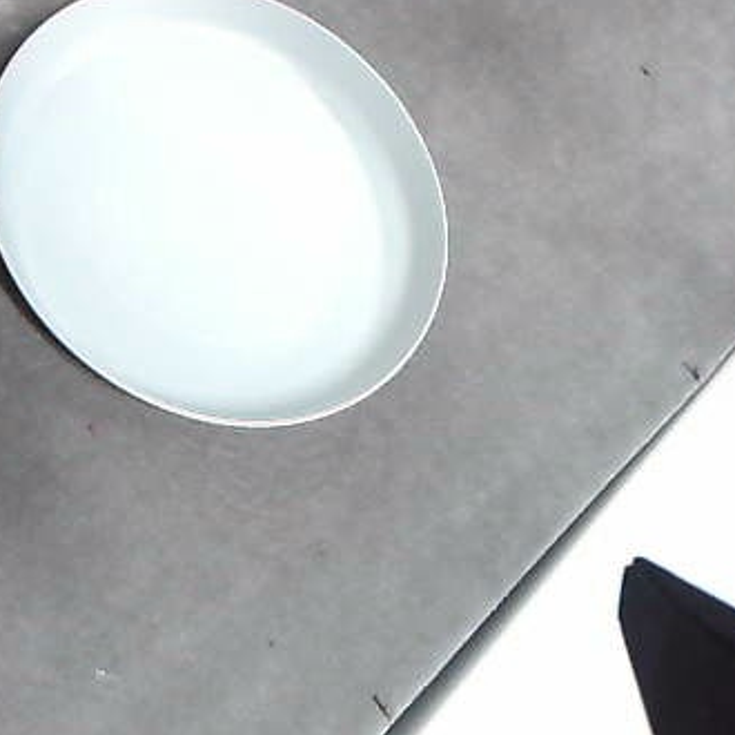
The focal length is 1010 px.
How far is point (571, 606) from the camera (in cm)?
40.4
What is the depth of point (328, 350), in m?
0.396
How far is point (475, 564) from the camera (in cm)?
39.4
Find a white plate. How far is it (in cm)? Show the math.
Pixel: (212, 185)
Edges: (40, 28), (390, 378)
Span in pixels = √((390 - 40)² + (378 - 28)²) = 495 px
Physical span ≈ 18.8 cm
Depth = focal length · physical span / span in pixels = 1010 · 18.8 / 495 = 38.4 cm
